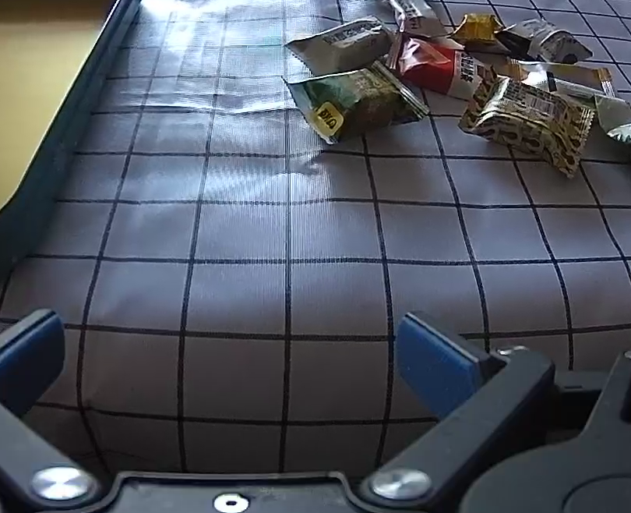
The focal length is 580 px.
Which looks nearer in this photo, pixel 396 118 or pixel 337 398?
pixel 337 398

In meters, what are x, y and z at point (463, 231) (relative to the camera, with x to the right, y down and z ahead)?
(0.064, -0.009, 0.246)

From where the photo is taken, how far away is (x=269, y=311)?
0.705 ft

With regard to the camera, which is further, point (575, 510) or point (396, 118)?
point (396, 118)

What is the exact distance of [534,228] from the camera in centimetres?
25.1

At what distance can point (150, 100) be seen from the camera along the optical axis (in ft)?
0.976

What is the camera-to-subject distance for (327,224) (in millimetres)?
243

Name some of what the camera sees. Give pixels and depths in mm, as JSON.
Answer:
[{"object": "tin", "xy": [94, 70], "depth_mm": 278}]

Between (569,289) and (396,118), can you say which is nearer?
(569,289)

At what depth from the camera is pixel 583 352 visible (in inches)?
8.57

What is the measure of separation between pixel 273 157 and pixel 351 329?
0.098m

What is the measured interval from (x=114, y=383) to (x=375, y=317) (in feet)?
0.321

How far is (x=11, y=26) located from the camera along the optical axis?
13.73 inches

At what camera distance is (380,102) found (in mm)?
274

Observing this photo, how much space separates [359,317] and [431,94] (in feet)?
0.513

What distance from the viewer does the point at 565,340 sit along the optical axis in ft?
0.716

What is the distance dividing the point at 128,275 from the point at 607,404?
0.598 ft

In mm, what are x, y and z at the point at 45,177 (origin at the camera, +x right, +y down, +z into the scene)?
(-112, -31, 224)
